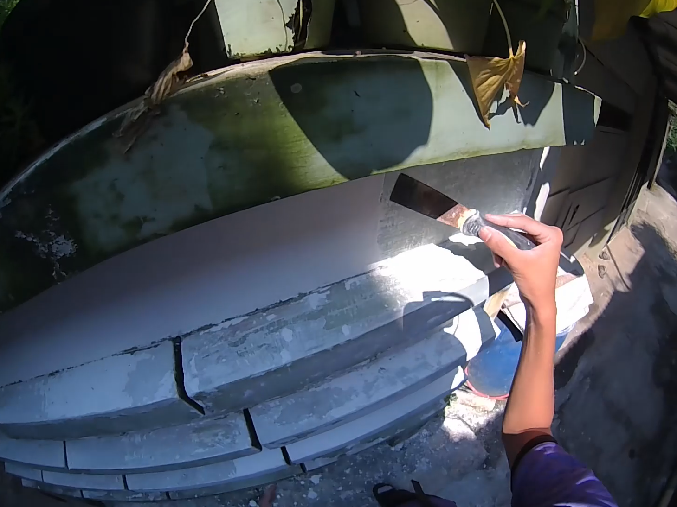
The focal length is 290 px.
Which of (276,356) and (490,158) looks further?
(490,158)

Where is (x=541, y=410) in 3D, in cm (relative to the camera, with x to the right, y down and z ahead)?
(28.9, 22.7, 28.5)

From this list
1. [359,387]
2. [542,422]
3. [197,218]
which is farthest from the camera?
[359,387]

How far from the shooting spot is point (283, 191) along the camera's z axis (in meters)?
0.161

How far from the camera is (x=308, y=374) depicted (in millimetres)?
328

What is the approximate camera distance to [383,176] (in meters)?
0.309

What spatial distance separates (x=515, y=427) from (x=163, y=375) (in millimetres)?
492

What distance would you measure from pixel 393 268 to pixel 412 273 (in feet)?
0.093

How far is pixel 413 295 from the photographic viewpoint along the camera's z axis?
0.353 metres

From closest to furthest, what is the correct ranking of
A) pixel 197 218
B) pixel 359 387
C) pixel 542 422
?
pixel 197 218
pixel 542 422
pixel 359 387

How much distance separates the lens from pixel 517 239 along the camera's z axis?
278 millimetres

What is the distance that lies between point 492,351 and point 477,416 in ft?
1.817

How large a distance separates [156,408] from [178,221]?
0.269m

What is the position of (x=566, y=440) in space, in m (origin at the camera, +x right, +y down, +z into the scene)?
(1.385, 1.152, 1.024)

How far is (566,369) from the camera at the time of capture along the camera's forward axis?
1382 millimetres

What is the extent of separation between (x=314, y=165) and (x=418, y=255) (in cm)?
28.7

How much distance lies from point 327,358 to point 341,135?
252mm

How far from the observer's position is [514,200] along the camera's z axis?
0.438 meters

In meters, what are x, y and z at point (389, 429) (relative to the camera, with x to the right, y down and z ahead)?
(0.181, 0.651, 0.895)

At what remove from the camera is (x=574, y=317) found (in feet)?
2.854

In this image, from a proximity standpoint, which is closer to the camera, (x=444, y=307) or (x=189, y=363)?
(x=189, y=363)

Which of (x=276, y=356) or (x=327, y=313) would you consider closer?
(x=276, y=356)

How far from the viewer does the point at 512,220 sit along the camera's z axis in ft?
0.892
